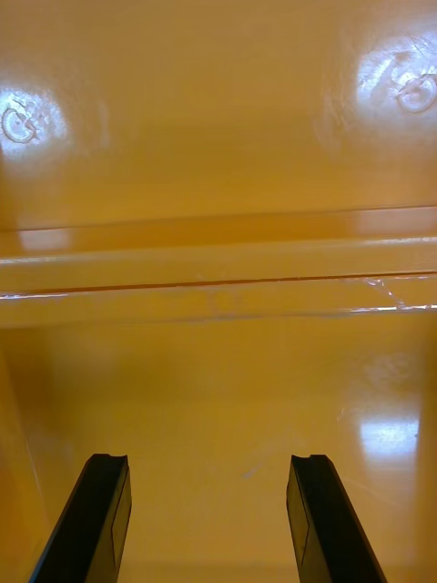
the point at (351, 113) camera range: 18.3 cm.
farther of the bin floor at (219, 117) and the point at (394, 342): The point at (394, 342).
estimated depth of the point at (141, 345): 22.7 cm.
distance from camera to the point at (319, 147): 18.9 cm.
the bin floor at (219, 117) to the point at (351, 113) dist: 6.8 cm.
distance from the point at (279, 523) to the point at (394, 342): 15.9 cm.
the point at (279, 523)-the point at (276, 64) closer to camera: The point at (276, 64).
